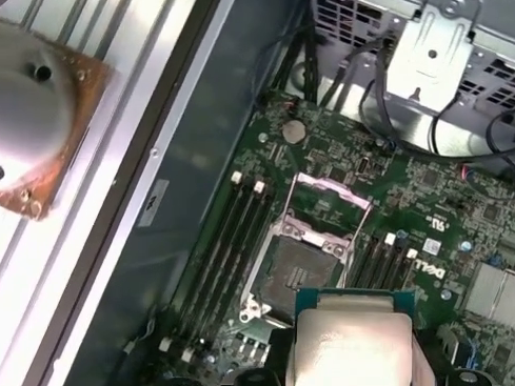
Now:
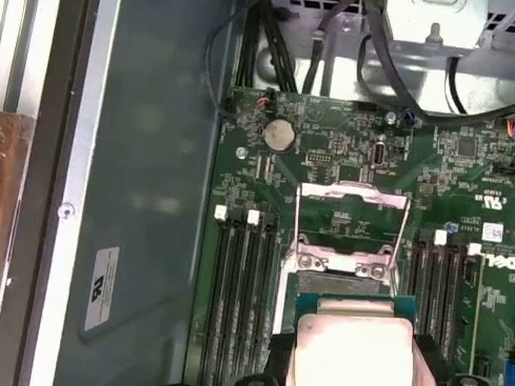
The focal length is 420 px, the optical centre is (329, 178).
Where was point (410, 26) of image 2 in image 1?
[400, 85]
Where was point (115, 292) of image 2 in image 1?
[158, 210]
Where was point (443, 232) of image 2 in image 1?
[393, 236]
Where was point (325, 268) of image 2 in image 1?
[301, 238]
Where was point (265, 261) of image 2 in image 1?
[259, 221]
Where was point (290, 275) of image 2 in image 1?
[274, 236]
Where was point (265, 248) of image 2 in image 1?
[261, 212]
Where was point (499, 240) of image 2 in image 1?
[435, 253]
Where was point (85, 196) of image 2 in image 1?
[167, 146]
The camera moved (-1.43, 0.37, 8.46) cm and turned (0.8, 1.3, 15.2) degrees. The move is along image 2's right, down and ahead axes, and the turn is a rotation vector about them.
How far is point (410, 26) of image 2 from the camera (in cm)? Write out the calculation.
Same point in image 1: (400, 85)
Lens distortion: small
Without the rotation = (400, 85) rotated by (-0.8, -1.3, -15.2) degrees = (364, 77)
Shift in y = 77 - 26 = 51 px
Pixels from centre = 77 - 178 = -101 px
Depth = (focal length * move down - pixels from centre * move ahead) / shift = (420 * 0.37 - (-101) * 8.46) / 51 = (155.4 - (-854.46)) / 51 = 1009.86 / 51 = 19.8 cm
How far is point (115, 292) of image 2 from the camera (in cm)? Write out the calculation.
Same point in image 1: (158, 210)
Lens distortion: small
Without the rotation = (158, 210) rotated by (-0.8, -1.3, -15.2) degrees = (162, 262)
Shift in x = 162 - 115 = 47 px
Pixels from centre = 162 - 329 = -167 px
Depth = (focal length * move right - pixels from centre * move ahead) / shift = (420 * (-1.43) - (-167) * 8.46) / 47 = (-600.6 - (-1412.82)) / 47 = 812.22 / 47 = 17.3 cm
